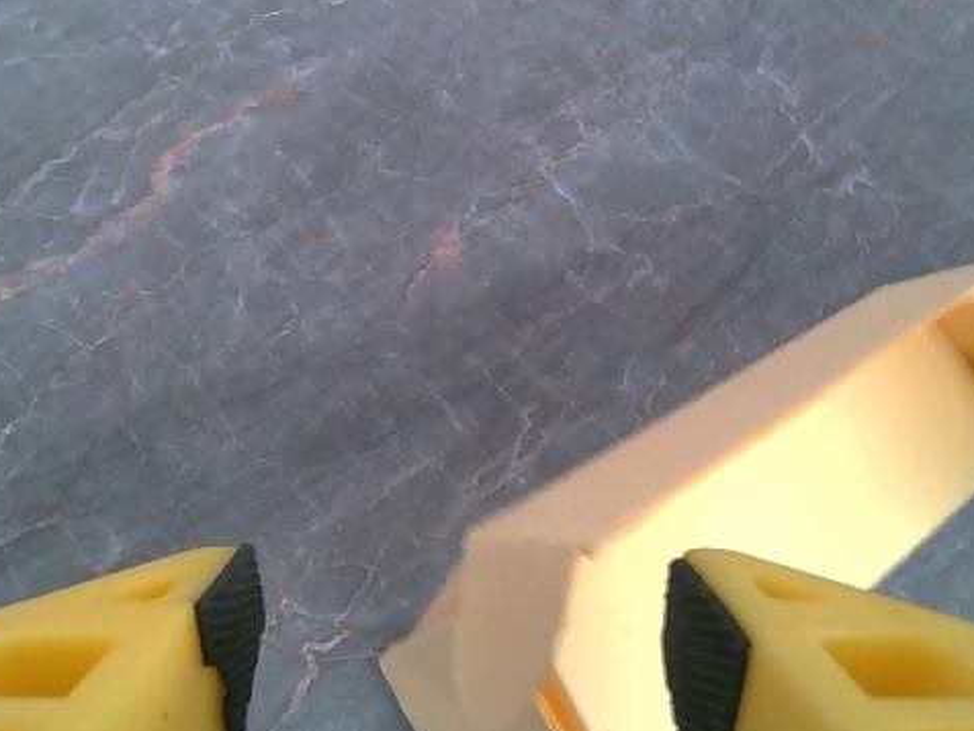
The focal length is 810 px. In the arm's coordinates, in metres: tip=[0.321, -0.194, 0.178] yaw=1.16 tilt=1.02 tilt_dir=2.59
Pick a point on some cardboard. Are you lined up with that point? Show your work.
Cardboard: pixel (823, 459)
Spot straight below the gripper: (338, 705)
Offset right in the picture: about 0.093 m
Offset up in the picture: about 0.042 m
Picture right, in the arm's axes = (cos(yaw), sin(yaw)) = (cos(1.16), sin(1.16)) = (0.399, 0.917)
Picture up, in the arm's axes = (-sin(yaw), cos(yaw)) = (-0.917, 0.399)
Move = offset right * picture right + offset up * picture up = 0.093 * (0.399, 0.917) + 0.042 * (-0.917, 0.399) = (-0.001, 0.102) m
New position = tip + move = (0.321, -0.194) + (-0.001, 0.102) = (0.320, -0.092) m
Distance to move = sqrt((-0.001)^2 + 0.102^2) = 0.102 m
Lined up (within 0.02 m)? 0.102 >= 0.02, so no
